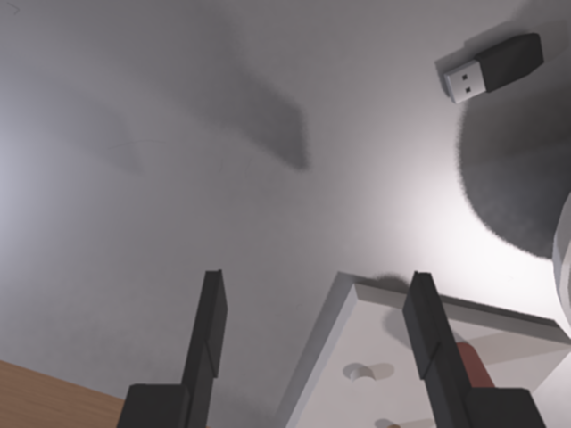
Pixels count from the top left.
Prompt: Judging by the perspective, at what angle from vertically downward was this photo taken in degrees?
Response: approximately 30°

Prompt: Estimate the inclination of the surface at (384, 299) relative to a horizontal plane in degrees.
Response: approximately 90°

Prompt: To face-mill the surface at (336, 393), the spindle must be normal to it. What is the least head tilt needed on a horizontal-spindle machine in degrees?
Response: approximately 90°

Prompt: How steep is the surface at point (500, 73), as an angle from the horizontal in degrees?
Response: approximately 0°

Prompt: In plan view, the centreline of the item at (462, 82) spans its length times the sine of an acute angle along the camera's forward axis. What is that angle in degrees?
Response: approximately 26°

